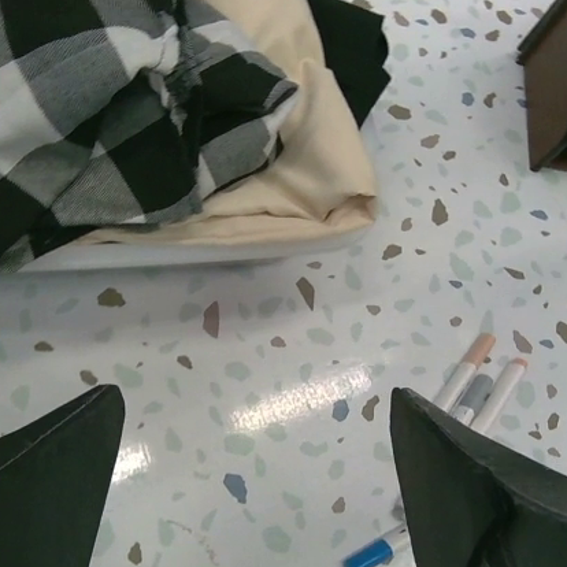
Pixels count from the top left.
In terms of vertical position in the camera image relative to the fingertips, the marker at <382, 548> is further down.
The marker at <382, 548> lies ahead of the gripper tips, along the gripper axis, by 3.4 cm.
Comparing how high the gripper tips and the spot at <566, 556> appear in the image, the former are higher.
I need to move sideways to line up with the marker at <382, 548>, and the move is 7.3 cm to the right.
